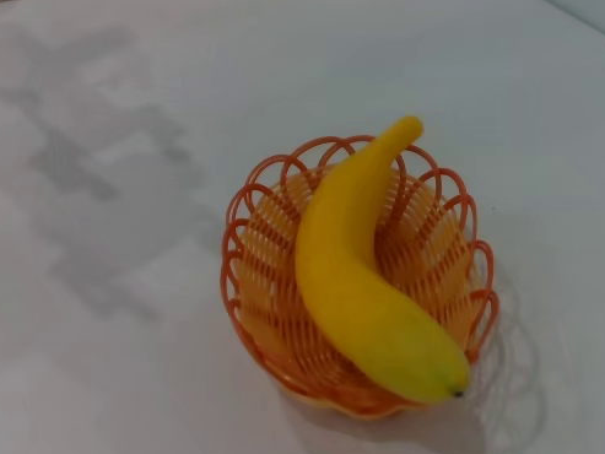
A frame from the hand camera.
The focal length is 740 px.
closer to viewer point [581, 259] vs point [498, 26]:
point [581, 259]
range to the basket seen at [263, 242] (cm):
37.2
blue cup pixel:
blue cup not visible
